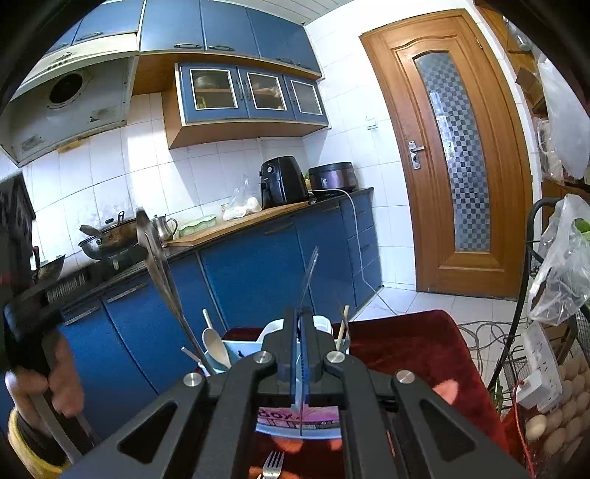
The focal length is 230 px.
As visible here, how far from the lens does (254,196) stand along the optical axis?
3.884 feet

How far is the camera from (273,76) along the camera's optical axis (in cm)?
111.6

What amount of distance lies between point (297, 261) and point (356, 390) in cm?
100.0

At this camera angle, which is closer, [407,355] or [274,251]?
[407,355]

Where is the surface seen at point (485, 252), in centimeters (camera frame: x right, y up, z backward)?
(118.9, 2.0, -105.1)

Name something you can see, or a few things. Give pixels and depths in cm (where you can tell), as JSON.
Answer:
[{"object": "white spoon", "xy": [216, 346], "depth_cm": 28.9}, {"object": "power strip", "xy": [540, 363]}, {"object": "red-covered table", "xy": [417, 350], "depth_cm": 35.0}, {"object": "air fryer", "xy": [282, 182], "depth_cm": 119.2}, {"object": "pale blue utensil holder", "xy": [236, 348], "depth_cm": 29.9}, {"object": "thin metal utensil", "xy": [309, 275]}]

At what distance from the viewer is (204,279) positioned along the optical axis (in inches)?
29.59

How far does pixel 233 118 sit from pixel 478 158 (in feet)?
4.548

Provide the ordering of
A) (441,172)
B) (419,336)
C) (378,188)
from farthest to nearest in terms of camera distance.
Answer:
(378,188)
(441,172)
(419,336)

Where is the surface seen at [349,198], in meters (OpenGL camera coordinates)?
(0.318, 0.340, -1.275)

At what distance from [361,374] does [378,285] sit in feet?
5.624

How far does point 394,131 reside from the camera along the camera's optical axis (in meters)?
1.183

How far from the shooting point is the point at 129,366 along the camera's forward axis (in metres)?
0.543

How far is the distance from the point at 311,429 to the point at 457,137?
4.841 feet

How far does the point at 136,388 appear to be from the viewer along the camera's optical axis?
0.548 meters

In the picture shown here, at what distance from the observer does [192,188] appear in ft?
3.816

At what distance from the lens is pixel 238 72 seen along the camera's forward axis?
0.944 meters

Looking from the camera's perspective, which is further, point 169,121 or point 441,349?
point 169,121
